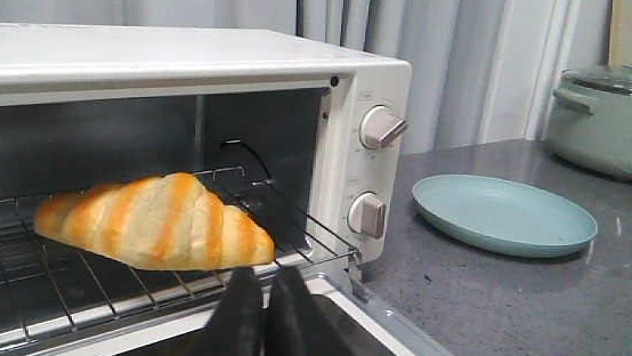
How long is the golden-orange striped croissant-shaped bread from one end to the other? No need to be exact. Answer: About 0.15m.
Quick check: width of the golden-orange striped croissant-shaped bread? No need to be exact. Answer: Maybe 0.06m.
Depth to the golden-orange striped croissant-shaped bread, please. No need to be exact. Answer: I'd estimate 0.34m.
